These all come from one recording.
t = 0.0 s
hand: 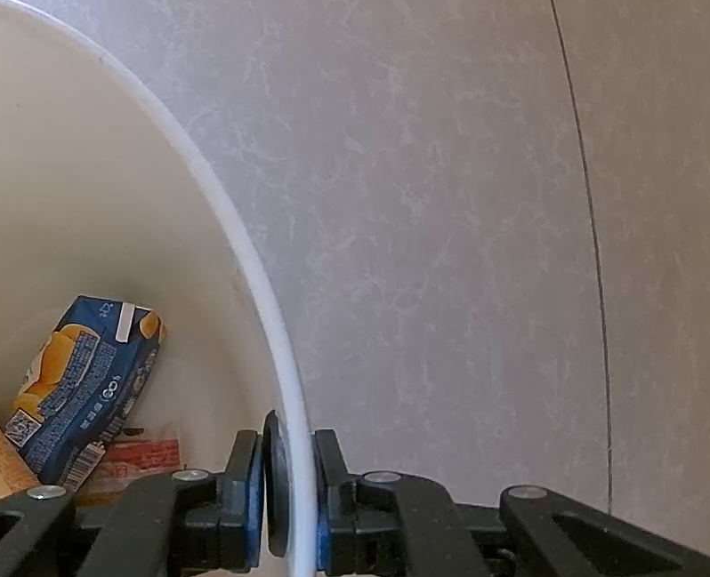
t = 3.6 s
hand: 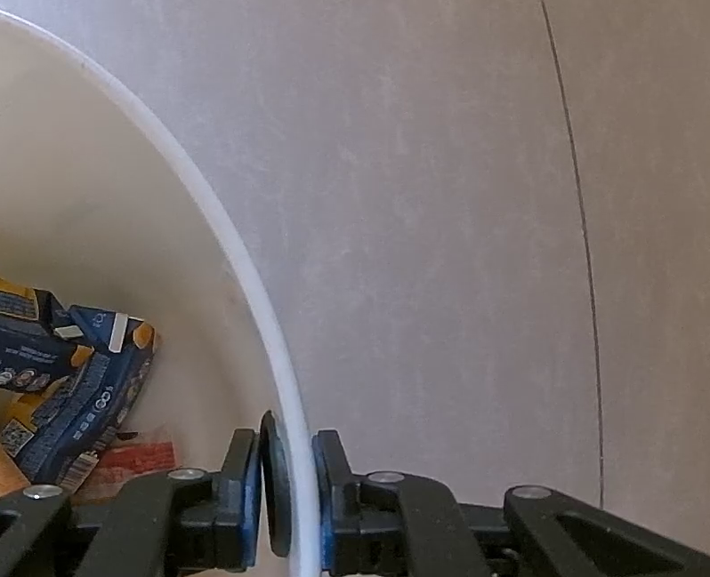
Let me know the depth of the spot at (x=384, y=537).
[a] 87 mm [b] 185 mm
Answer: [a] 87 mm
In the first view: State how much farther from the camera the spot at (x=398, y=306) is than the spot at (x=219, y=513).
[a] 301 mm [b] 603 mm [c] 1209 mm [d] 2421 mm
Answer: [a] 301 mm
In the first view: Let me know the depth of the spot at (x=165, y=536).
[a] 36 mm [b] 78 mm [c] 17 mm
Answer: [b] 78 mm
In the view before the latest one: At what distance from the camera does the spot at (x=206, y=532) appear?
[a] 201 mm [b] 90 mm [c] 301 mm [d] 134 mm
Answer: [b] 90 mm
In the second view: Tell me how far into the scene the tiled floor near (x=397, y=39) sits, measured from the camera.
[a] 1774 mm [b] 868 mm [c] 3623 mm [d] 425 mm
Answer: [d] 425 mm
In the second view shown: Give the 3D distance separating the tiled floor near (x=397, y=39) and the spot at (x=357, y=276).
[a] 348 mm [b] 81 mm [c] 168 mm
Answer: [c] 168 mm
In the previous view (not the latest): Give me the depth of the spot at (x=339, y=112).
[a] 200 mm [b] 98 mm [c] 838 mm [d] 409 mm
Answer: [d] 409 mm
